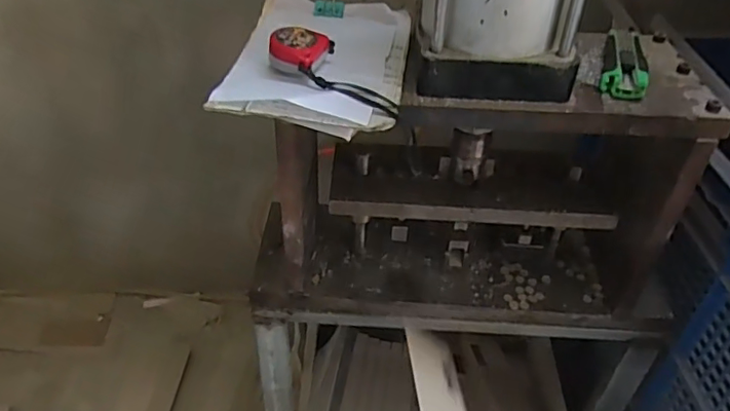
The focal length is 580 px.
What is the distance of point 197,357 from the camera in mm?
1155

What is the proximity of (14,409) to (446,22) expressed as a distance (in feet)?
3.425

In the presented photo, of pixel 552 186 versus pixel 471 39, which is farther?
pixel 552 186

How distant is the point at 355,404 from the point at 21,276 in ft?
2.764

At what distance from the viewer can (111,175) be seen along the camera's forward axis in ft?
3.526

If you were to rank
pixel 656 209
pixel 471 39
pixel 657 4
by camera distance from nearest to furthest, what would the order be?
pixel 471 39
pixel 656 209
pixel 657 4

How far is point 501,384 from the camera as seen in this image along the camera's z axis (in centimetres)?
99.7

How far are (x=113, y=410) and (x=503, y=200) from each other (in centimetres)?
80.8

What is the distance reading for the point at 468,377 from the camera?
39.17 inches

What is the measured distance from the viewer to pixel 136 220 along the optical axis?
1.164m

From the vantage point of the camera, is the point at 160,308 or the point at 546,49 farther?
the point at 160,308

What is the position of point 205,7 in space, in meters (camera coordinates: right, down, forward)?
(-0.240, -0.299, 0.860)

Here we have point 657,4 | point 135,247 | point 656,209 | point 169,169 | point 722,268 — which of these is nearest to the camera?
point 656,209

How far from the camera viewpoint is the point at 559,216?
2.136ft

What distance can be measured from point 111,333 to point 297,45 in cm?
93.0

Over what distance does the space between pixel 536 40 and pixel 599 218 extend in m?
0.234

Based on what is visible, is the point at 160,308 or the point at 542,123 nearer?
the point at 542,123

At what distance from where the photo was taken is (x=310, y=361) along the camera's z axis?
3.138 feet

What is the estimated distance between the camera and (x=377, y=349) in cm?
103.3

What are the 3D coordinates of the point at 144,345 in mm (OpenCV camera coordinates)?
(-441, 279, 1153)

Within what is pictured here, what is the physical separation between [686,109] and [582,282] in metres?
0.280

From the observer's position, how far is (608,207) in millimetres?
667

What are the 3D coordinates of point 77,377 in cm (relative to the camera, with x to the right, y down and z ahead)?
(-56.0, 33.5, 112.0)
